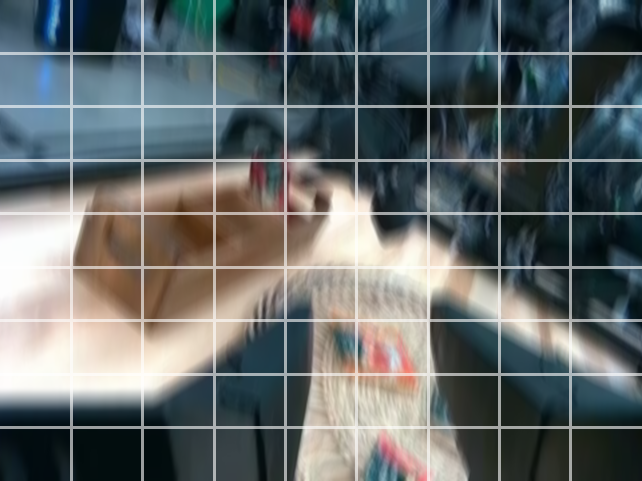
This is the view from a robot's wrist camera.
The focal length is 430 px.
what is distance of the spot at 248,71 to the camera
Along the camera's viewing axis, the spot at 248,71 is 5.2 m out.
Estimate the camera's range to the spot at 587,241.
The depth at the spot at 587,241 is 2.2 m.
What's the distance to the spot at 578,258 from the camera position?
The spot at 578,258 lies at roughly 2.2 m from the camera.
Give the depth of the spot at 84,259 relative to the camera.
The spot at 84,259 appears at a camera distance of 0.3 m.
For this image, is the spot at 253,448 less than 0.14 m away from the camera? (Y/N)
Y
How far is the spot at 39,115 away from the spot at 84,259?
The direct distance between the spot at 39,115 and the spot at 84,259 works out to 2.5 m.
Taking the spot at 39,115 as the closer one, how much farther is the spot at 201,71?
Depth-wise, the spot at 201,71 exceeds the spot at 39,115 by 2.2 m.
